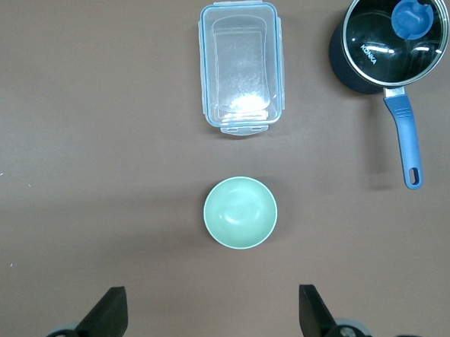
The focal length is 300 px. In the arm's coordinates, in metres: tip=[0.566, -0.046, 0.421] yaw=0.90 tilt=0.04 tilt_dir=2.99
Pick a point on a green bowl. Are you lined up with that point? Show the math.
Green bowl: pixel (240, 207)
Going straight down, the gripper lands at: (229, 197)
Error right in the picture ≈ 0.021 m
Error up in the picture ≈ -0.019 m
Picture right, in the arm's axes = (cos(yaw), sin(yaw)) = (cos(0.90), sin(0.90)) = (0.622, 0.783)
Picture up, in the arm's axes = (-sin(yaw), cos(yaw)) = (-0.783, 0.622)
Move = error right · picture right + error up · picture up = 0.021 · (0.622, 0.783) + (-0.019) · (-0.783, 0.622) = (0.028, 0.005) m
New position = tip + move = (0.566, -0.046) + (0.028, 0.005) = (0.594, -0.041) m
Distance to move = √(0.028² + 0.005²) = 0.028 m
Lined up (within 0.02 m)? 0.028 ≥ 0.02, so no
